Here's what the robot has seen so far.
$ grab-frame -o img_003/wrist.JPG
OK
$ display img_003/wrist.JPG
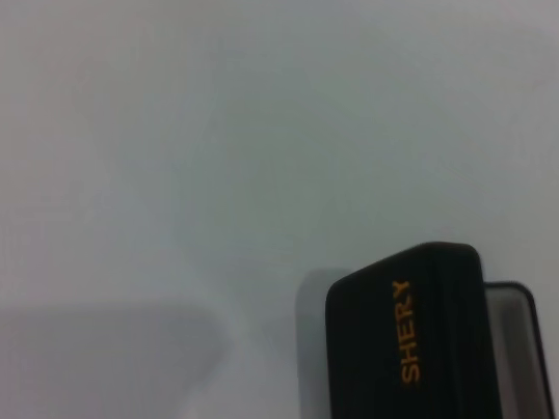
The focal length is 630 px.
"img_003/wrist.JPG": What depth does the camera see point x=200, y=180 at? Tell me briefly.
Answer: The depth is 271 millimetres.
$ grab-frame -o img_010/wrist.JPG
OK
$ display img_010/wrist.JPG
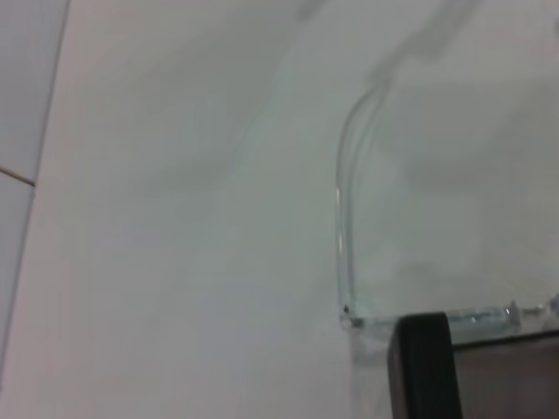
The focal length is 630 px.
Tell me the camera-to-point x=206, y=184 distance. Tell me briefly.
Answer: Depth: 381 millimetres.
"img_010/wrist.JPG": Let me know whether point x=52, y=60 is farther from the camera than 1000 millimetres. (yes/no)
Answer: No
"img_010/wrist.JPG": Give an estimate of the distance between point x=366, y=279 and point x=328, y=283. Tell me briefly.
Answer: My estimate is 20 millimetres.
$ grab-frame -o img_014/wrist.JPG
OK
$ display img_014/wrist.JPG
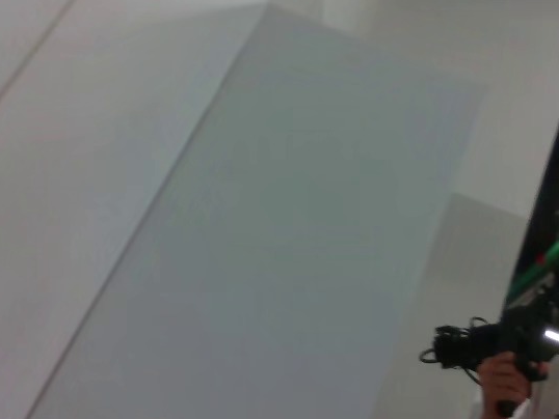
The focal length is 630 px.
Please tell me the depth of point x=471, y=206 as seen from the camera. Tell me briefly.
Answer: It's roughly 1883 millimetres from the lens.
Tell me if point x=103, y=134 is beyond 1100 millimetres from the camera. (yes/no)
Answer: No
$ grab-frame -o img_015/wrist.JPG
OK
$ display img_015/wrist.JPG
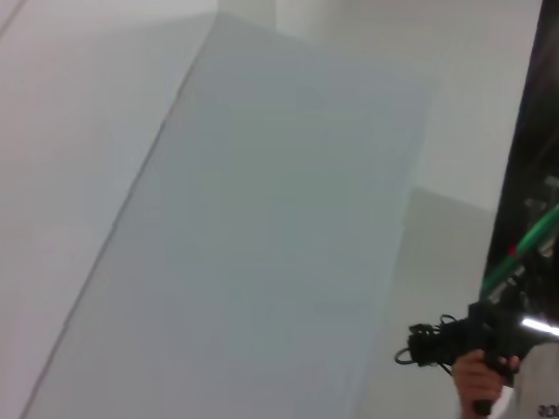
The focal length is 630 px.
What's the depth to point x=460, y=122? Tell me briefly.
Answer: It's roughly 2027 millimetres from the lens.
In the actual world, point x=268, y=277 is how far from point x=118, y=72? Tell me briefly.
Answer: Roughly 322 millimetres.
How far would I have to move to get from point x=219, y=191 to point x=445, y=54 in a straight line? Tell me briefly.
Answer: It's about 1489 millimetres.
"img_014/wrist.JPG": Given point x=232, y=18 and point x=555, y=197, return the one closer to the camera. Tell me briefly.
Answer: Point x=232, y=18, I think.
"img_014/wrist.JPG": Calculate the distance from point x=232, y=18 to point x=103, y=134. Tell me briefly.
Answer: About 325 millimetres, straight-line.
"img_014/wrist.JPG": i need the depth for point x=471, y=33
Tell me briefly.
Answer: 2148 millimetres from the camera.
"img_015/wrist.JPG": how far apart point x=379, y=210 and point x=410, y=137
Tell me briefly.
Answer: It's about 133 millimetres.
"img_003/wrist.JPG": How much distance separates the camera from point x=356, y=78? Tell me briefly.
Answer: Roughly 289 millimetres from the viewpoint.
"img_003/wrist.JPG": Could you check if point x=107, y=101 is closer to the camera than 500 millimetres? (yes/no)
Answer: Yes
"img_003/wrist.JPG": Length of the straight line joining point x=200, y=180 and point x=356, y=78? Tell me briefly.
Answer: 86 millimetres
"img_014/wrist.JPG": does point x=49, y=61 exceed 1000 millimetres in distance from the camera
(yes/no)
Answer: No
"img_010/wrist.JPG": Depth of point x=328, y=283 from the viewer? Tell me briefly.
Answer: I'd say 315 millimetres.
